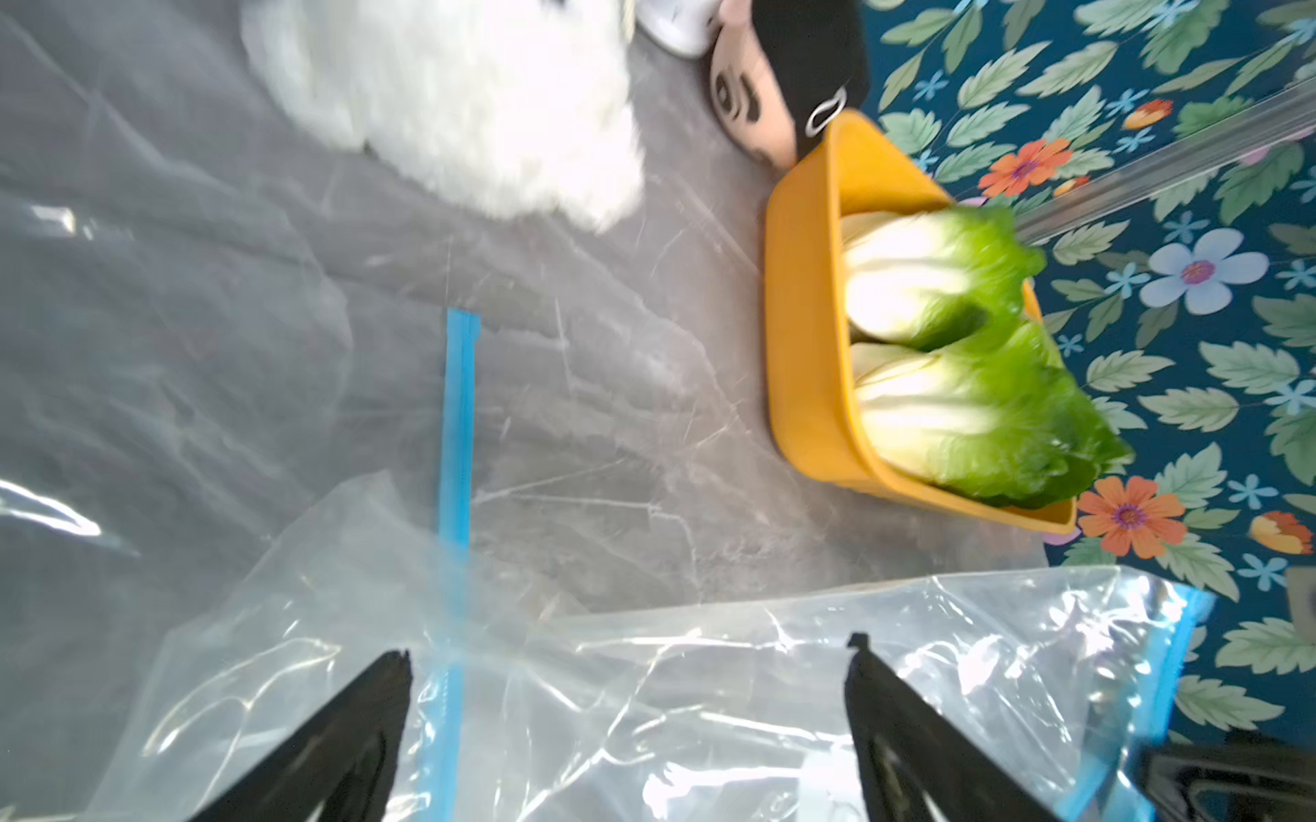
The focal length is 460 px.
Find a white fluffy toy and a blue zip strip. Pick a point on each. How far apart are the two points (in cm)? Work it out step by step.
White fluffy toy: at (482, 92), depth: about 16.3 cm
Blue zip strip: at (463, 323), depth: about 20.8 cm
Gap across the image: about 7.3 cm
Depth gap = 20.8 - 16.3 = 4.5 cm
Straight-line distance = sqrt(gap across the image^2 + depth gap^2) = sqrt(7.3^2 + 4.5^2) = 8.6 cm
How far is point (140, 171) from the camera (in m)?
0.156
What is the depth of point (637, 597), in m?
0.230
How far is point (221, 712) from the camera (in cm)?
14.2
